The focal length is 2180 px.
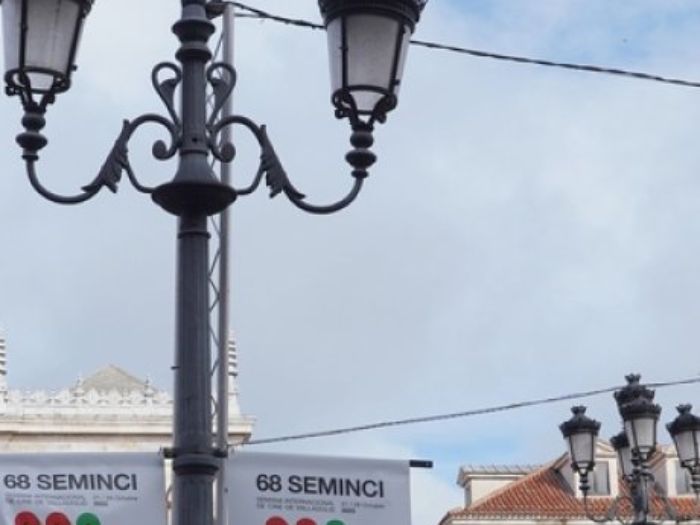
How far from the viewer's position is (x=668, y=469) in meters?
53.5

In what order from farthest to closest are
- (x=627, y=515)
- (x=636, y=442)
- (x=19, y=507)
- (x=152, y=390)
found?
(x=152, y=390) > (x=627, y=515) > (x=636, y=442) > (x=19, y=507)

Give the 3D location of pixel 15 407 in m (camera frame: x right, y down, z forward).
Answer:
(-8.88, 3.85, 57.70)

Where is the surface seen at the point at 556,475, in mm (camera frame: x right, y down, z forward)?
(5058, 5241, 54130)

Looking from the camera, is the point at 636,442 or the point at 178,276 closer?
the point at 178,276

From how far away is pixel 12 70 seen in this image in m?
10.7

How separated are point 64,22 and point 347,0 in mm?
1438

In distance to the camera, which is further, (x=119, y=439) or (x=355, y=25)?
(x=119, y=439)

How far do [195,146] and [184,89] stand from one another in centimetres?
33

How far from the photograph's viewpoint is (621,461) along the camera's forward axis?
76.6 ft

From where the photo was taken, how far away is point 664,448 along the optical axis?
54.0m

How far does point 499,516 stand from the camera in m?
51.1

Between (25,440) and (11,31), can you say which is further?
(25,440)

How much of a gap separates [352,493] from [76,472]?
1416mm

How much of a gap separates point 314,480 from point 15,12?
9.05ft

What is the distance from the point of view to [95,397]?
58.1 meters

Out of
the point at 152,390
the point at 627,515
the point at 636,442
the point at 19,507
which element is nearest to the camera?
the point at 19,507

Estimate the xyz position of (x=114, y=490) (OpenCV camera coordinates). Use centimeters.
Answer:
(-115, 112, 1063)

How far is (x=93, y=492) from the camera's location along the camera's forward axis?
10619mm

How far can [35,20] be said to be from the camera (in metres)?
10.7

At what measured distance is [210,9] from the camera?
37.2ft

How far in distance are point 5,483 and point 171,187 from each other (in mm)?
1647

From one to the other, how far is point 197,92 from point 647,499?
12084 millimetres
